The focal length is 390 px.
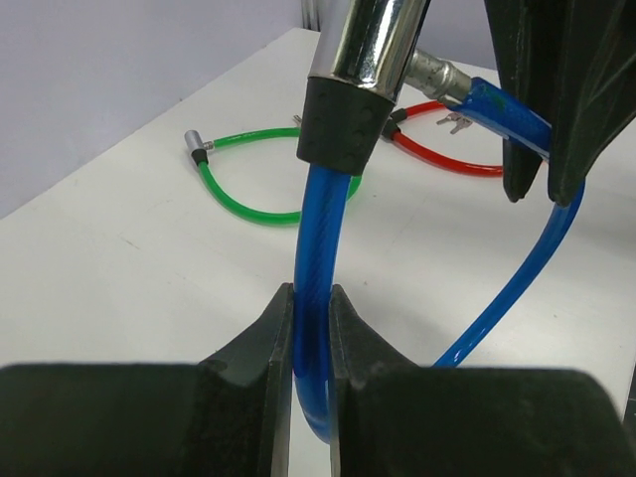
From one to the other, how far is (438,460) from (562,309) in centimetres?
40.2

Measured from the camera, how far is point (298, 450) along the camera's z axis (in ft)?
1.000

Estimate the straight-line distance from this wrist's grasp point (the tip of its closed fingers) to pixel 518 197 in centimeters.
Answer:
9.5

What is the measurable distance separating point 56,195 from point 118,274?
19.8cm

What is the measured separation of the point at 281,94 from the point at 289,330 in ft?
2.005

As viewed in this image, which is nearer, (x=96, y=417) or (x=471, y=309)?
(x=96, y=417)

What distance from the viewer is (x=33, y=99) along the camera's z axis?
1.583ft

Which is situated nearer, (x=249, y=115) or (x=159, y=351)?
(x=159, y=351)

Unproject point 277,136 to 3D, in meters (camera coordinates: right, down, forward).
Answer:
(-0.064, -0.159, 0.571)

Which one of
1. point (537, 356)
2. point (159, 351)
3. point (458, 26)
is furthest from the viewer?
point (458, 26)

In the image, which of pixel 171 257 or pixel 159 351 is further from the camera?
pixel 171 257

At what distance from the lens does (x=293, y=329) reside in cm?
11.4

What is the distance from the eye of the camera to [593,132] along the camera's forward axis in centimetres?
14.2

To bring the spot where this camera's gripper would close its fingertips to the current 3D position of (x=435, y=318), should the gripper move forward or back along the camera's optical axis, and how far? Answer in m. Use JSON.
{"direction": "forward", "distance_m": 0.217}

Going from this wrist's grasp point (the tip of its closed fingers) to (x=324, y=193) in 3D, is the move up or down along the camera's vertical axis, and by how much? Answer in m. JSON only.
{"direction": "up", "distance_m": 0.032}

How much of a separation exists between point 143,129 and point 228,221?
27.3 cm

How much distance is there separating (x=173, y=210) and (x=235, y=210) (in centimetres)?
8.5

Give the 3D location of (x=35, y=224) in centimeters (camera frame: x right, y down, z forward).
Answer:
(-37.1, -2.6, 49.5)

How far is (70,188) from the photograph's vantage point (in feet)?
1.759

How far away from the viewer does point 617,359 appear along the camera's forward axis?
33.0 centimetres

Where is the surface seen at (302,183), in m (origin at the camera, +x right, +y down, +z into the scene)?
(-0.024, -0.079, 0.503)

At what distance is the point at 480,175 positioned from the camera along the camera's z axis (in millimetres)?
483

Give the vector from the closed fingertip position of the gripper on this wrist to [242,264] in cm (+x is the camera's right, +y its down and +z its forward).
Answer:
(-8.2, 0.4, 27.7)

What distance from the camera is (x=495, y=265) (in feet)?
1.309

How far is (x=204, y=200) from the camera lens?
0.497 meters

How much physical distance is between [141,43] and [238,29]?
202 mm

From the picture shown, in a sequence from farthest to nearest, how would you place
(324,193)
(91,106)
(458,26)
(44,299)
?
(458,26), (91,106), (44,299), (324,193)
